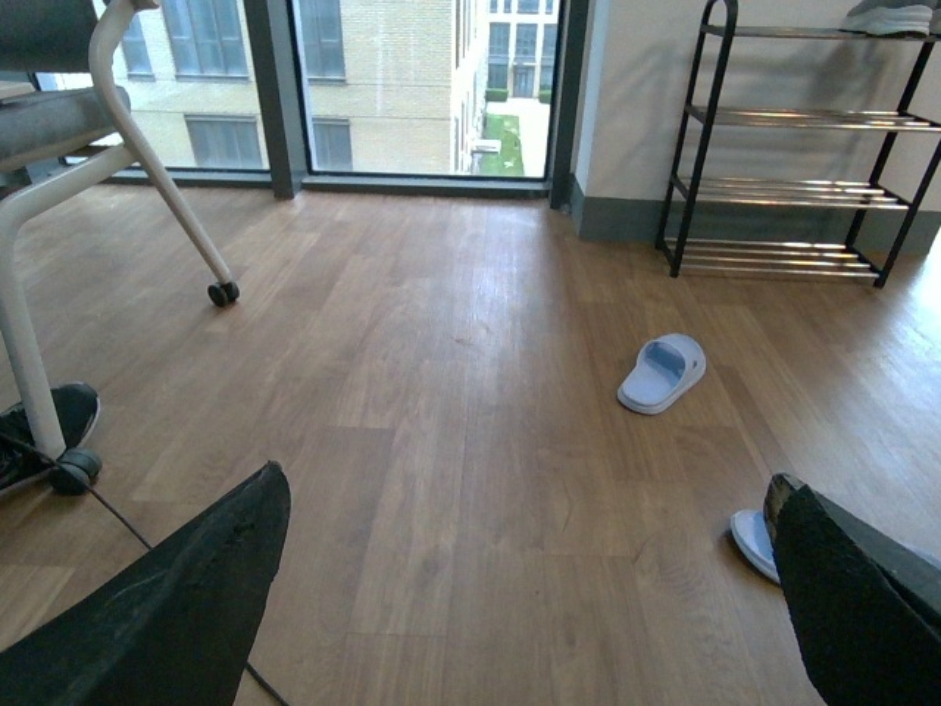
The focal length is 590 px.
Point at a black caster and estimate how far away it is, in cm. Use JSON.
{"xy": [77, 469], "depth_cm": 75.2}
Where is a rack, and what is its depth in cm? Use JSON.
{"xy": [724, 256], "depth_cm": 146.4}
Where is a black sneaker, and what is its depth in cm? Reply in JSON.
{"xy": [77, 403], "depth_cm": 85.6}
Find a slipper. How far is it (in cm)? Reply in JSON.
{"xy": [671, 361], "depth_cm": 98.9}
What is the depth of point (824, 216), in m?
1.504
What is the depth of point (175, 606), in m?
0.069
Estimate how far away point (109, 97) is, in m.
0.822
